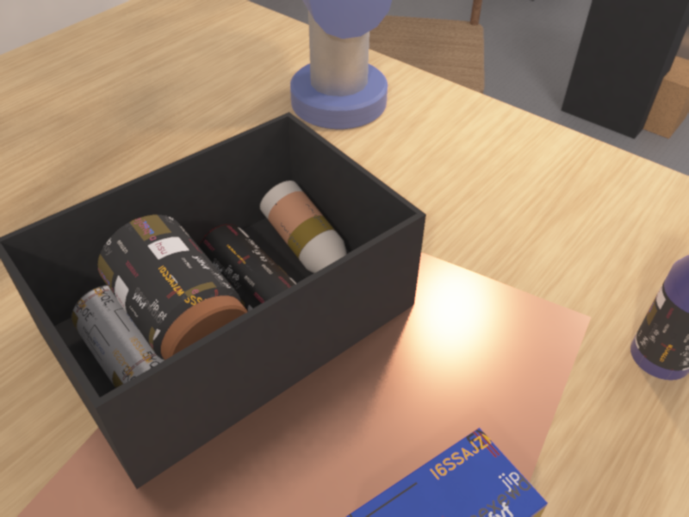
> how far away is the surface at (x=468, y=192) from the camera in this shot
(Unit: centimetres) Digits only.
76.3
> How far from the camera would you say the jar near (x=166, y=284) is? (Unit: centimetres) Digits only.
49.9
> please estimate depth for the bottle near (x=302, y=227)
(Unit: centimetres) Digits only.
63.6
> Of the surface at (x=251, y=298) and the surface at (x=479, y=516), which lies nearer to the camera?
surface at (x=479, y=516)
> How far does the surface at (x=652, y=479) lie from the point of view of this shot? (Unit: centimetres) Digits only.
51.8
> Farther one, the surface at (x=289, y=259) or the surface at (x=541, y=475)?
surface at (x=289, y=259)
